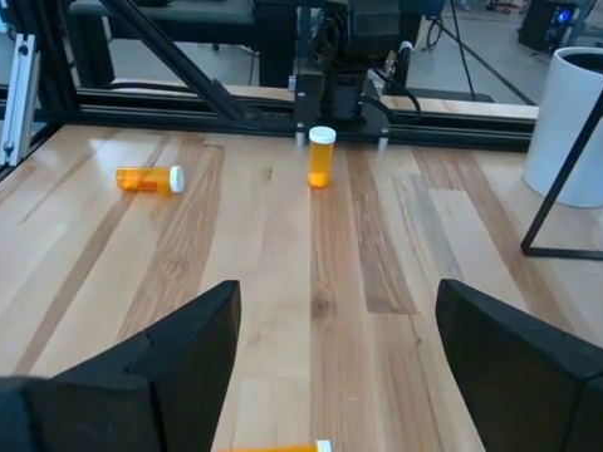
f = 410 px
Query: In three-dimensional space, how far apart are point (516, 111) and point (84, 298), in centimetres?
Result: 65.8 centimetres
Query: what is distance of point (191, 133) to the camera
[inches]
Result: 21.1 inches
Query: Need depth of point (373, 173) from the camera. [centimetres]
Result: 48.1 centimetres
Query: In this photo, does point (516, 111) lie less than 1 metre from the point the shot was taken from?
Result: yep
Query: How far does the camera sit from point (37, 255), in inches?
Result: 13.4 inches
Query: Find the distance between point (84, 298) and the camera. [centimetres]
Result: 30.9 centimetres
